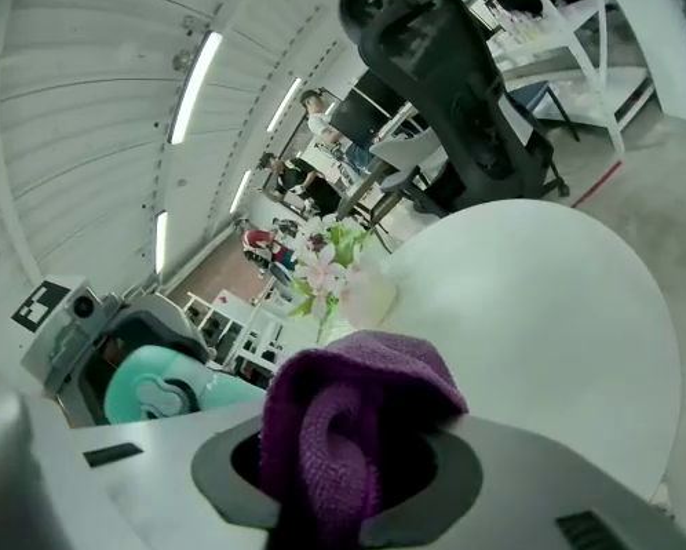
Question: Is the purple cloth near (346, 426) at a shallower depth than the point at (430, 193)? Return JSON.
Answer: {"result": true}

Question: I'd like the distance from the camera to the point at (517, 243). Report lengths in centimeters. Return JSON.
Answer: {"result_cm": 19.4}

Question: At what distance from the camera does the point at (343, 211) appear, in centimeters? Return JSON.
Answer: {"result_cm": 170.7}

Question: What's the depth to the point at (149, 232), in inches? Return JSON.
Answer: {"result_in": 106.2}

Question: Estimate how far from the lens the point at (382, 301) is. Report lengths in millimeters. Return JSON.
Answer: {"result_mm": 314}

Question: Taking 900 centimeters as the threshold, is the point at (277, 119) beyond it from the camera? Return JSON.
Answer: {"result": false}

